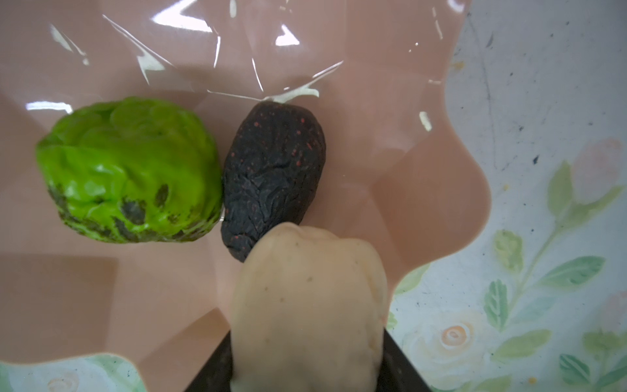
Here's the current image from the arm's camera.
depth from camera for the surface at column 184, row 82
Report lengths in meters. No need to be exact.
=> Somewhere near 0.13 metres.
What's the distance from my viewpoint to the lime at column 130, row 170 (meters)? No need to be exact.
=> Approximately 0.08 metres.
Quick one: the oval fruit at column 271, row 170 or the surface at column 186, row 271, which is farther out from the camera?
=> That would be the surface at column 186, row 271.
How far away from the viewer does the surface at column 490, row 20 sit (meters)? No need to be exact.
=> The surface at column 490, row 20 sits about 0.14 metres away.
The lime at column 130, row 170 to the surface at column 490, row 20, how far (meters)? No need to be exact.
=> About 0.21 metres apart.
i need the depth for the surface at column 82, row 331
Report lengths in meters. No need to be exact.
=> 0.12 metres.
